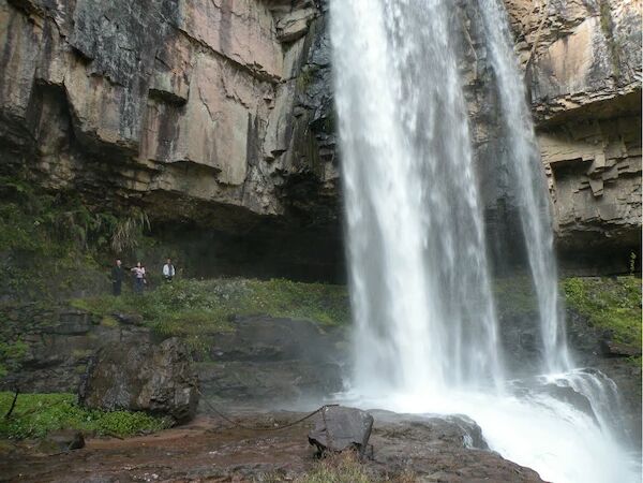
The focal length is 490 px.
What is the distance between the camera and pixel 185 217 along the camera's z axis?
58.6 feet

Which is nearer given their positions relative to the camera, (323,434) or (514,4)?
(323,434)

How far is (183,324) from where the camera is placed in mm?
13062

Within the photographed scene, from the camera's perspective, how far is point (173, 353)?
8797mm

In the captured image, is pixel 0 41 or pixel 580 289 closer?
pixel 0 41

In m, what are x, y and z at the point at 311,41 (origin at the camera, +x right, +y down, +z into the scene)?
(-0.39, -7.58, 18.69)

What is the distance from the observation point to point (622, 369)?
14.1 m

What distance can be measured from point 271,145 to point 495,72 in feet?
28.7

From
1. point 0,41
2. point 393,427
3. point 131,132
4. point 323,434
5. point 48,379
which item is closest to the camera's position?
point 323,434

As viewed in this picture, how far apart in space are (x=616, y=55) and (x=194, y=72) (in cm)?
1402

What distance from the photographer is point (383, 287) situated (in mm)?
15461

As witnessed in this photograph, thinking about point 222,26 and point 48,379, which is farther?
point 222,26

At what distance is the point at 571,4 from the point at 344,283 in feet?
45.0

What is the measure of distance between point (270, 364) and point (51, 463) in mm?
6827

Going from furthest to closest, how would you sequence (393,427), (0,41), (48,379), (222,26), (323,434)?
1. (222,26)
2. (0,41)
3. (48,379)
4. (393,427)
5. (323,434)

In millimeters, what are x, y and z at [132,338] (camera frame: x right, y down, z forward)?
(-4546, 2331, 11844)

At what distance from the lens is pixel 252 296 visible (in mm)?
16859

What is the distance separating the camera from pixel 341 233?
803 inches

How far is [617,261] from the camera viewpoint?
20969 mm

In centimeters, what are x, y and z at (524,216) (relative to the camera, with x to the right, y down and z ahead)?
(776, -96, 1883)

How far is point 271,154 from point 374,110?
4.06m

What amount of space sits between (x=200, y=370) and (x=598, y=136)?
1601 centimetres

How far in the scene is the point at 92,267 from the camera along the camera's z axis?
15.0 meters
